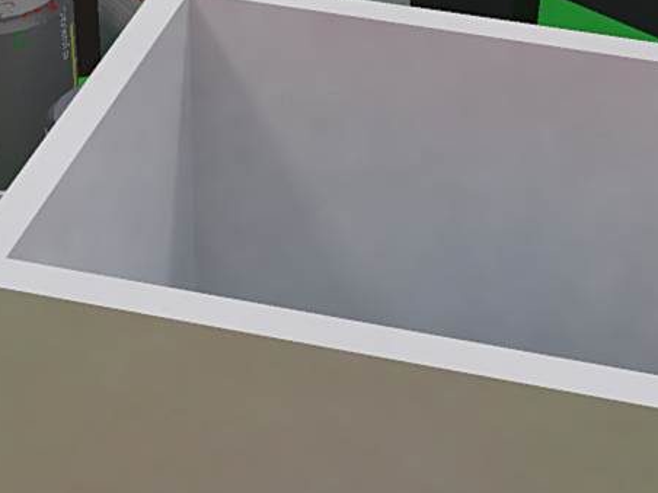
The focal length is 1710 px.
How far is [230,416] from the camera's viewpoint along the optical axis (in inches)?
19.76

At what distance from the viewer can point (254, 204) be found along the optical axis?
0.69 metres

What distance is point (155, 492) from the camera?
0.53m

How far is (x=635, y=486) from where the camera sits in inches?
18.84

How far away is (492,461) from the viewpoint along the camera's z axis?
19.15 inches

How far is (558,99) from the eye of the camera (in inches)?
24.75

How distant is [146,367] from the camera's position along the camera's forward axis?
499mm
